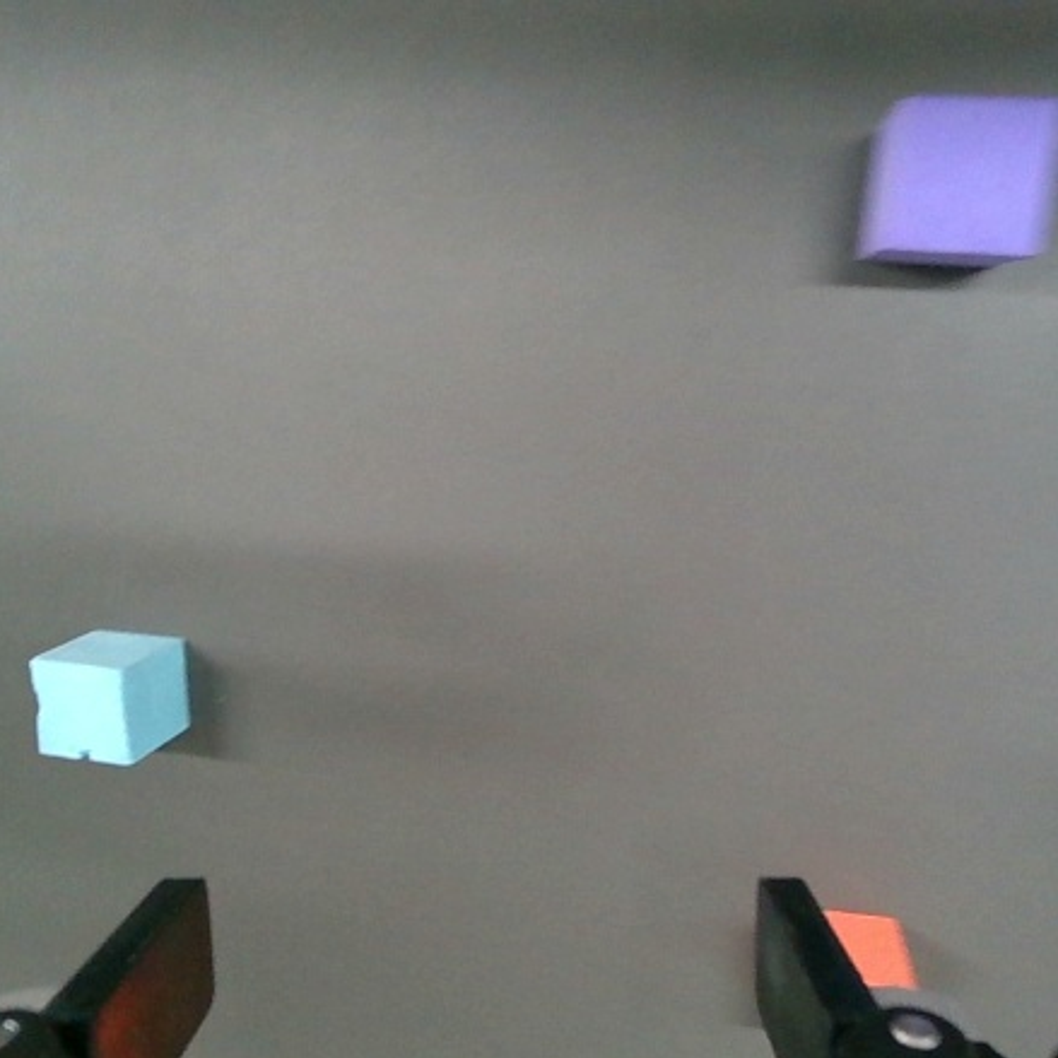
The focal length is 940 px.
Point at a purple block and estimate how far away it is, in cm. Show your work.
Location: (962, 167)
Endpoints: (869, 174), (1057, 184)
Apparent size = sqrt((1057 - 869)^2 + (184 - 174)^2) = 188 px
True size: about 7.4 cm
Depth = focal length * true size / apparent size = 940 * 7.4 / 188 = 37.0 cm
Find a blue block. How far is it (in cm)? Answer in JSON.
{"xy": [112, 688], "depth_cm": 52.7}
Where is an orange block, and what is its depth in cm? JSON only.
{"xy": [871, 938], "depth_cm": 51.2}
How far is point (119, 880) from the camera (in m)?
0.633
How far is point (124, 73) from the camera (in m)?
0.498
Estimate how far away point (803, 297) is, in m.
0.459
